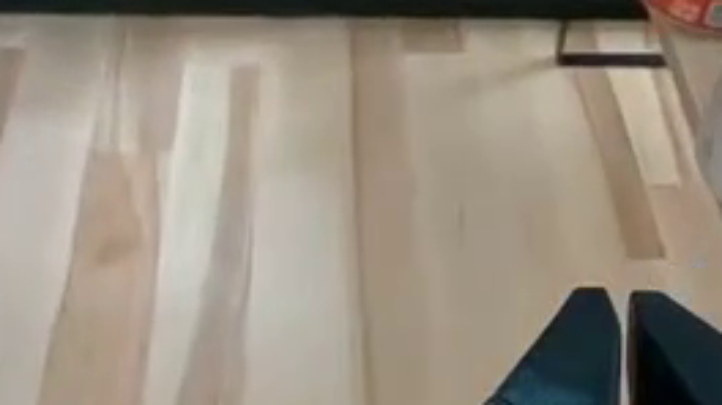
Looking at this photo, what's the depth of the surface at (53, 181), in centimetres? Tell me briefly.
The surface at (53, 181) appears at a camera distance of 50.4 cm.
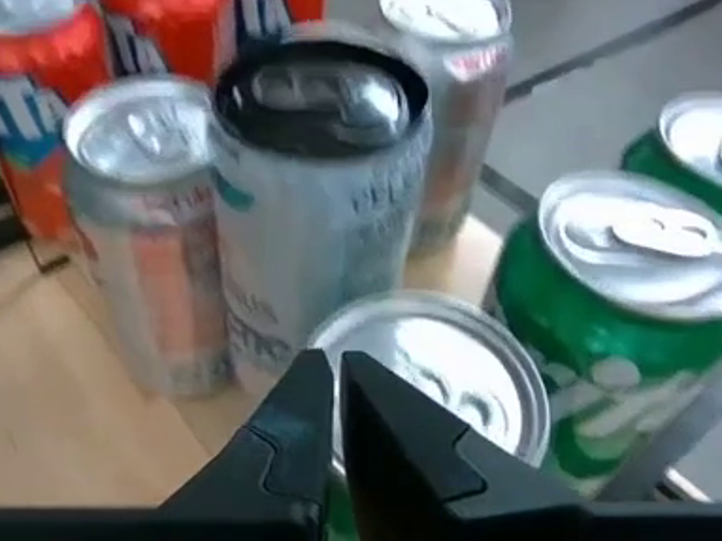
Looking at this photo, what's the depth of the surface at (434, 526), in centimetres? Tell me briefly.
The surface at (434, 526) appears at a camera distance of 6.0 cm.
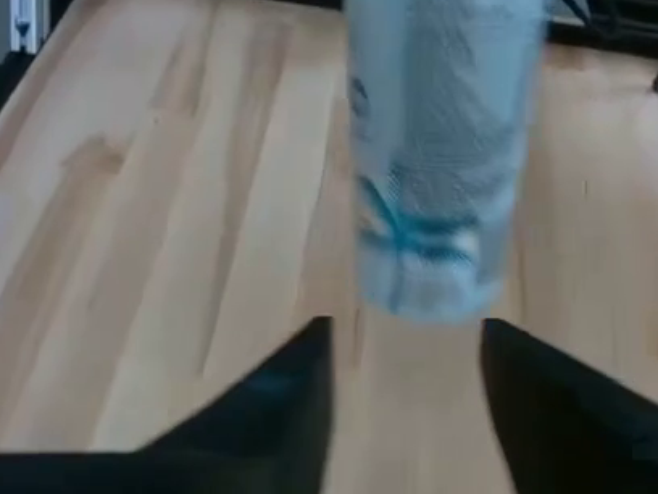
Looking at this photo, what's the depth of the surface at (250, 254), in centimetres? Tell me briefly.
The surface at (250, 254) appears at a camera distance of 33.6 cm.
